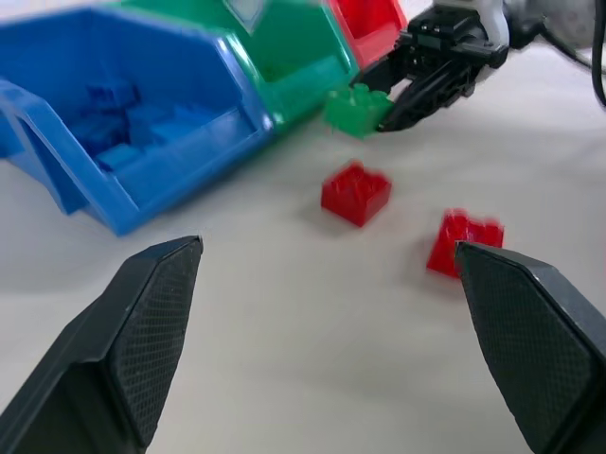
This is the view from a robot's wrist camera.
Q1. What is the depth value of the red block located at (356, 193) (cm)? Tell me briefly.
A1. Close to 21.9 centimeters.

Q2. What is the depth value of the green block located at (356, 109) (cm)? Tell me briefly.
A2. Close to 24.8 centimeters.

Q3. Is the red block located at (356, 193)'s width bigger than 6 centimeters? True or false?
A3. false

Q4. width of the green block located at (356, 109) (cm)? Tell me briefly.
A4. It measures about 3.8 centimeters.

